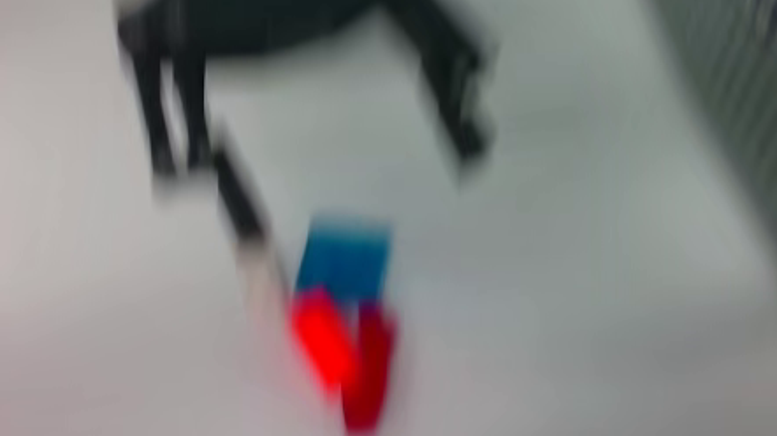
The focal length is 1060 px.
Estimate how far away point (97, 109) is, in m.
0.484
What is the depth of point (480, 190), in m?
0.460
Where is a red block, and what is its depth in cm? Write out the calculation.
Location: (364, 398)
Opposite edges: (356, 434), (381, 310)
Size in the image = sqrt((381 - 356)**2 + (434 - 310)**2) = 126 px
Physical size ~ 5.1 cm
Distance from the camera = focal length * physical size / size in the image = 1060 * 5.1 / 126 = 42.9 cm
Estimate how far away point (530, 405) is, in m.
0.400
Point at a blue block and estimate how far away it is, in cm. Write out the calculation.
Location: (345, 261)
Opposite edges: (305, 255), (384, 271)
Size in the image = sqrt((384 - 305)**2 + (271 - 255)**2) = 81 px
Physical size ~ 3.4 cm
Distance from the camera = focal length * physical size / size in the image = 1060 * 3.4 / 81 = 44.5 cm
